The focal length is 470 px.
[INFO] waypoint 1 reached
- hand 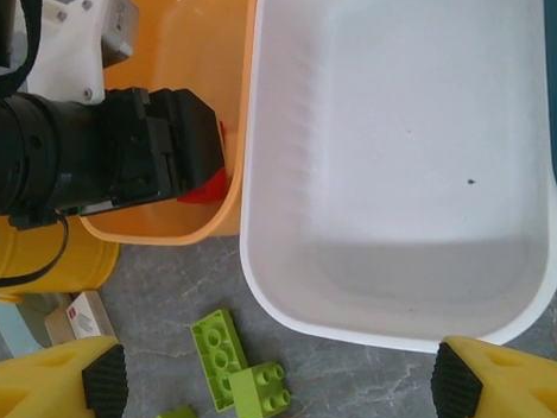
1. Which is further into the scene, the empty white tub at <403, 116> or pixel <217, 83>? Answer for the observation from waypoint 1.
pixel <217, 83>
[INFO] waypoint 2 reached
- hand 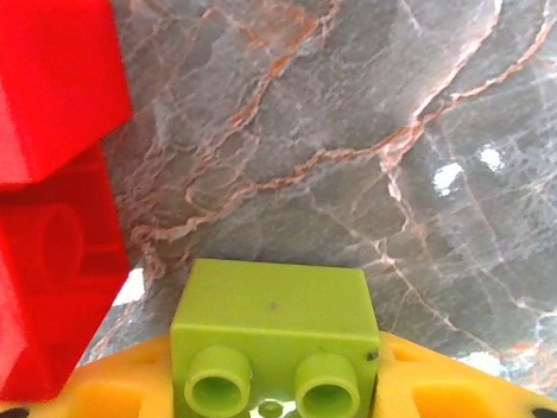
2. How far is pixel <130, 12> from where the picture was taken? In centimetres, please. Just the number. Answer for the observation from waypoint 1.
27.3
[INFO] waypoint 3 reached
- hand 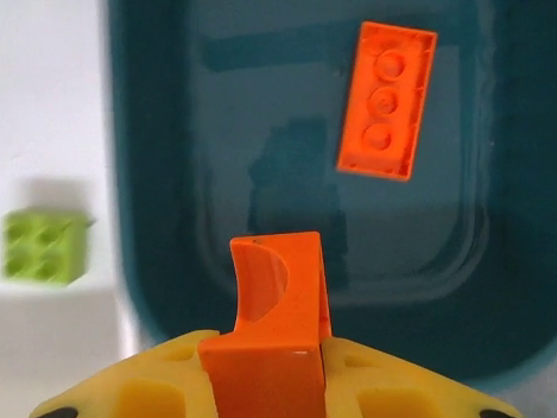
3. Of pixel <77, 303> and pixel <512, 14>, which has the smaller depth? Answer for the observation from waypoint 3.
pixel <512, 14>
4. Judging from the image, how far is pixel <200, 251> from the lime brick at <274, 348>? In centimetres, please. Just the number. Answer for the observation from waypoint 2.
2.6
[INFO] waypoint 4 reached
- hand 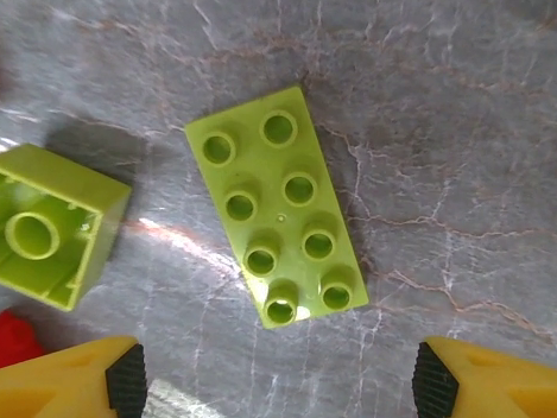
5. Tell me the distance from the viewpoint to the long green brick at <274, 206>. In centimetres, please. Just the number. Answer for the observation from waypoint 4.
12.3
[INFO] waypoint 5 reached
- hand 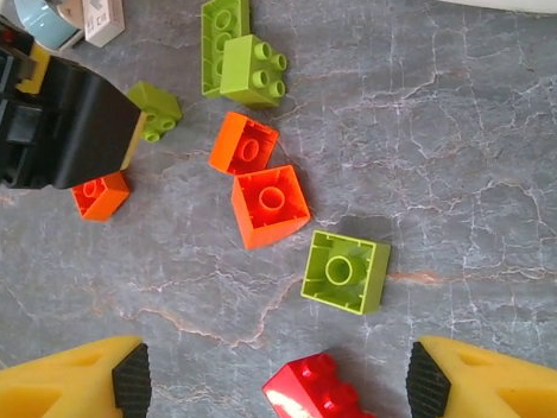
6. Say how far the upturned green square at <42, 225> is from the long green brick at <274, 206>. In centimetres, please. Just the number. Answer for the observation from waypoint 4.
6.2
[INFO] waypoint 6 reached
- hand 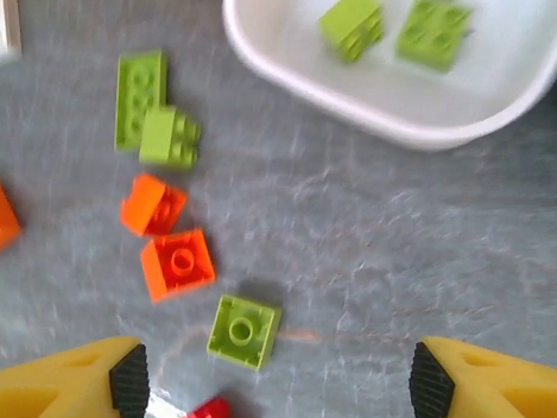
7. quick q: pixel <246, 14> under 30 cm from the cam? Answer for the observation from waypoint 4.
Yes.
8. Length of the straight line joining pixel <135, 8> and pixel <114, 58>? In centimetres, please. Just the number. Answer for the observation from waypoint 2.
0.9
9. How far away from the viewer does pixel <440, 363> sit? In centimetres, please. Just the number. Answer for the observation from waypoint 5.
7.9
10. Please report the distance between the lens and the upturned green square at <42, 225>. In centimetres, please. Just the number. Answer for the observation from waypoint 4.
12.2
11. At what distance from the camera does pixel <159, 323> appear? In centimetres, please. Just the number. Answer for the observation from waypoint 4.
15.0
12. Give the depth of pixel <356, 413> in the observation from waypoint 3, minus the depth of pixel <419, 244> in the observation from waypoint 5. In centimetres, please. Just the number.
-15.1
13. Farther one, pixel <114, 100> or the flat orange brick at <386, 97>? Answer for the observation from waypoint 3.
flat orange brick at <386, 97>
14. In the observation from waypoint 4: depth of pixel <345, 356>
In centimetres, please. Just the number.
15.0
